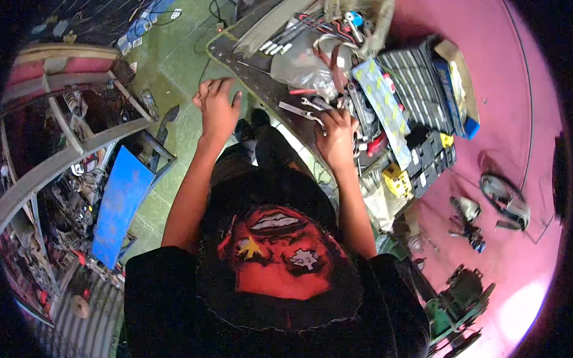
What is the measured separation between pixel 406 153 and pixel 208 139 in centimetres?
60.2

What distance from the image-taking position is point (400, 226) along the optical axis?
132.6 cm

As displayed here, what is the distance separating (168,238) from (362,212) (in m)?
0.400

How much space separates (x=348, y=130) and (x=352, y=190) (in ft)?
0.412

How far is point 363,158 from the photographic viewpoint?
616mm

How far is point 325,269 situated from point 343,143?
243 millimetres

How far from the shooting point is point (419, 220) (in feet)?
4.517

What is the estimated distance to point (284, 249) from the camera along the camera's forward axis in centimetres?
29.3

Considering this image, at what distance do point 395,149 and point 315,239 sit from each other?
42.0 cm

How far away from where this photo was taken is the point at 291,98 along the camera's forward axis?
0.636m

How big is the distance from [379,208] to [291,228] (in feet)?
1.594

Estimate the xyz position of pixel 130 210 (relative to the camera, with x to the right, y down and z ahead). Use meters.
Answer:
(-0.899, 0.183, 0.808)

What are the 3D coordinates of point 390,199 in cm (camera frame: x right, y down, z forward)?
(45.6, 8.9, 73.8)

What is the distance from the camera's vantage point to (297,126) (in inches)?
20.35

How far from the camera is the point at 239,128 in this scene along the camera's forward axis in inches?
48.30

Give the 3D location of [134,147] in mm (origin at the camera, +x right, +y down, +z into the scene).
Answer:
(-1135, -240, 1061)

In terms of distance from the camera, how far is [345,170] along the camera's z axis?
38.1 cm

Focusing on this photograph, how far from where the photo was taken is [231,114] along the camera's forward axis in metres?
0.356
